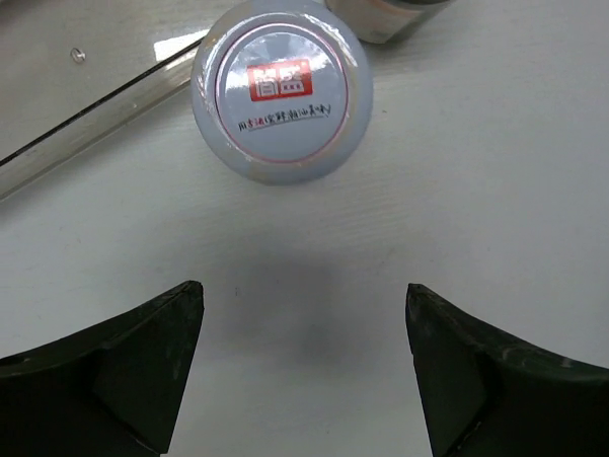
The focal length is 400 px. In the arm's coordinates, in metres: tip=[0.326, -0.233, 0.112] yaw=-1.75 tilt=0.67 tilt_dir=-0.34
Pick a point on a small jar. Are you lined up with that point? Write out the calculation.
Small jar: pixel (282, 88)
Where the gripper would land if lowered straight down: (289, 239)
Error right in the picture ~ -0.006 m
Error up in the picture ~ 0.071 m
Picture right, in the arm's axes = (cos(yaw), sin(yaw)) = (cos(-1.75), sin(-1.75)) = (-0.178, -0.984)
Picture up, in the arm's axes = (-sin(yaw), cos(yaw)) = (0.984, -0.178)
Move = error right * picture right + error up * picture up = -0.006 * (-0.178, -0.984) + 0.071 * (0.984, -0.178) = (0.071, -0.007) m
Goal = tip + move = (0.326, -0.233) + (0.071, -0.007) = (0.397, -0.240) m
Length of the move = sqrt(0.071**2 + (-0.007)**2) = 0.071 m
Lined up (within 0.02 m)? 0.071 >= 0.02, so no
